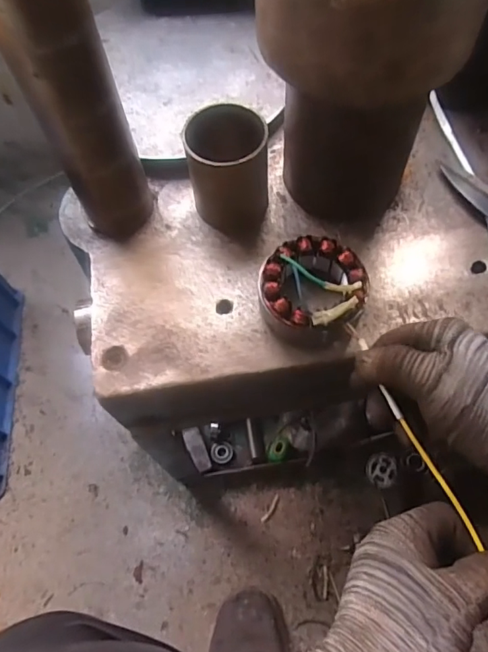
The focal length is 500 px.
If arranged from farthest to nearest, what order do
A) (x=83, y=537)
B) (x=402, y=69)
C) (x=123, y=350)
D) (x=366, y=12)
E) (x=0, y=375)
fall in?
(x=0, y=375) > (x=83, y=537) > (x=123, y=350) > (x=402, y=69) > (x=366, y=12)

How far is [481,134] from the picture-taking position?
0.51 metres

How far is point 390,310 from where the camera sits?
0.42 m

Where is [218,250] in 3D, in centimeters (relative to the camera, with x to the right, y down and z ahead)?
(-2.4, -7.0, 46.1)

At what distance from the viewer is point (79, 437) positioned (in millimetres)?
835

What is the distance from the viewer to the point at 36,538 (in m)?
0.78

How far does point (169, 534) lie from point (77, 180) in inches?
22.34

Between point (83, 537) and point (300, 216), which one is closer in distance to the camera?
point (300, 216)

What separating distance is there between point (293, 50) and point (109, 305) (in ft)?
0.82

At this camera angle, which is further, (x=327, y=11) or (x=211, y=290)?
(x=211, y=290)

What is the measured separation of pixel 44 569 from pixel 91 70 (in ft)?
2.35

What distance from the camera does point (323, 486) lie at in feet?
2.58

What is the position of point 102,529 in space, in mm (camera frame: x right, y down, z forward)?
(-223, 319, 778)

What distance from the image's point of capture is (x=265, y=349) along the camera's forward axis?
1.362 ft

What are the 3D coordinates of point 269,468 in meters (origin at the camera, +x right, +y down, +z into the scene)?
(0.040, 0.228, 0.793)

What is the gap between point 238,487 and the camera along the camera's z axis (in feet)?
2.59

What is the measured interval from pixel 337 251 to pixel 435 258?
101 mm

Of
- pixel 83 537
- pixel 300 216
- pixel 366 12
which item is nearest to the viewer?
pixel 366 12

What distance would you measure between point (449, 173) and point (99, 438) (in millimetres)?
656

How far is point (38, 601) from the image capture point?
2.426 ft

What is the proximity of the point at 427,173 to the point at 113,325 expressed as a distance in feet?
1.09

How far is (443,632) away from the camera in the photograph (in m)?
0.26

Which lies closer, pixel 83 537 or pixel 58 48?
pixel 58 48
